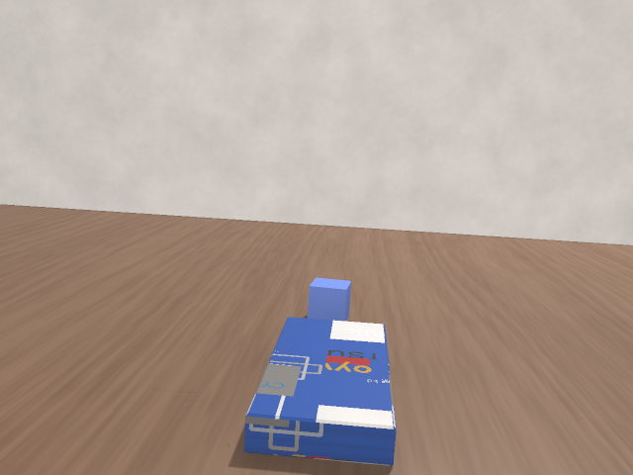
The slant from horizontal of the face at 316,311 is 90 degrees.
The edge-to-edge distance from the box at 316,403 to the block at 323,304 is 34 millimetres.
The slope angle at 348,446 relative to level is 90 degrees.
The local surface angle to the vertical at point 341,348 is 90 degrees.
